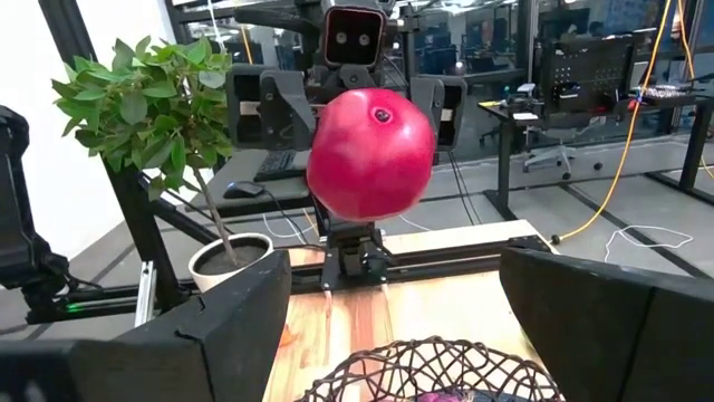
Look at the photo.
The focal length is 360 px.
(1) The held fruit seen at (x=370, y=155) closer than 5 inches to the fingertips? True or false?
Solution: true
